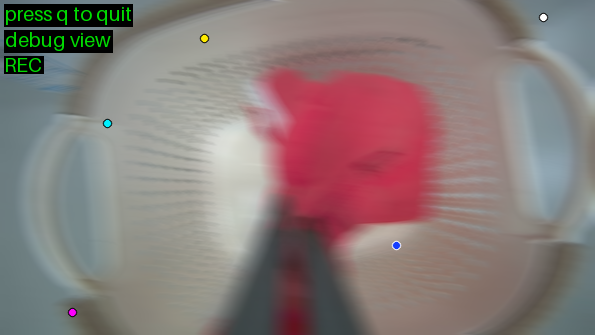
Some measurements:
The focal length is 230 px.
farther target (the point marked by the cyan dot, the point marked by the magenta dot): the point marked by the cyan dot
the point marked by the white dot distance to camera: 300 mm
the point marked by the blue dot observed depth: 246 mm
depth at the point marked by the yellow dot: 154 mm
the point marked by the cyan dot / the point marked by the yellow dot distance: 90 mm
